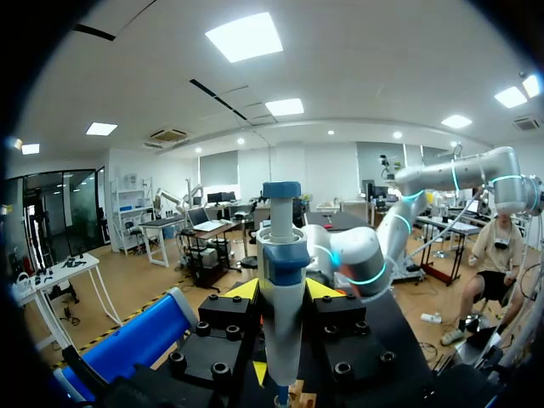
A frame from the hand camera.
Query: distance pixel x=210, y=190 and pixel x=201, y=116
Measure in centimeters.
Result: Close to 341.5 cm.
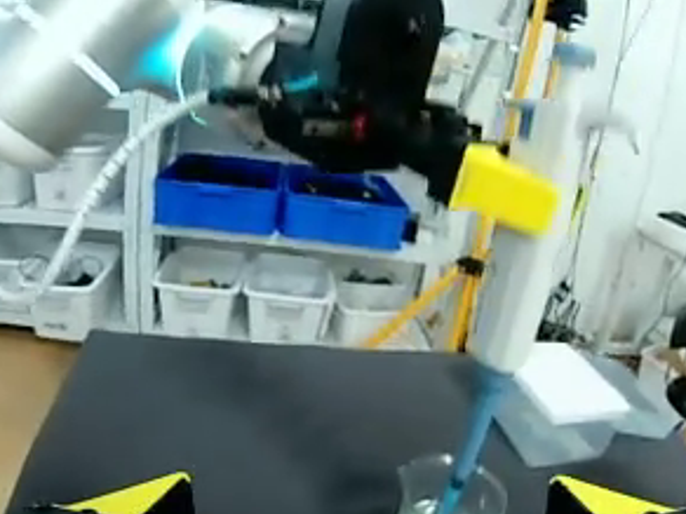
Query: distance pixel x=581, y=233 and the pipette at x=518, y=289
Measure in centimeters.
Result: Close to 256.5 cm.
